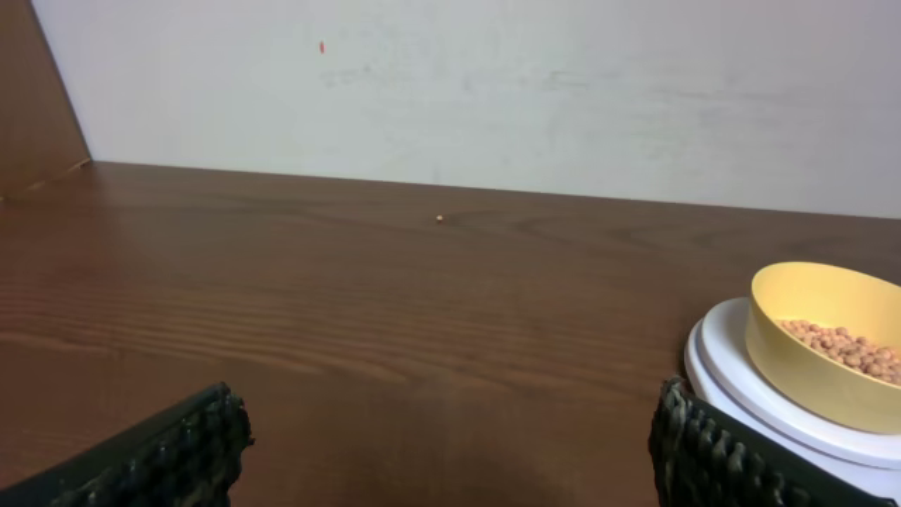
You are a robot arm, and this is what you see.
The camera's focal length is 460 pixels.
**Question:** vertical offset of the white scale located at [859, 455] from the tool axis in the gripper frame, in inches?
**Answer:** Down: 5.2 inches

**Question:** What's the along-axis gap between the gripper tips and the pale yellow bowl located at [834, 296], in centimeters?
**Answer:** 19.7 centimeters

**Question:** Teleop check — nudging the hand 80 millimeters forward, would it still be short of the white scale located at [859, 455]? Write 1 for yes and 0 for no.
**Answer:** 1

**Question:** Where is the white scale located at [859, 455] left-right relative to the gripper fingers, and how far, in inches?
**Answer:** Right: 8.6 inches

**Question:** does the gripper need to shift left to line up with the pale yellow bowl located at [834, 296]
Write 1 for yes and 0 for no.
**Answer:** 0

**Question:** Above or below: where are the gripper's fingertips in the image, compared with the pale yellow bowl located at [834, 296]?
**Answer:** Below

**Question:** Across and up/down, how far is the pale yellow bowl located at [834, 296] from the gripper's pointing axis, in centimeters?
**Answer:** Right: 26.2 centimeters and down: 9.1 centimeters

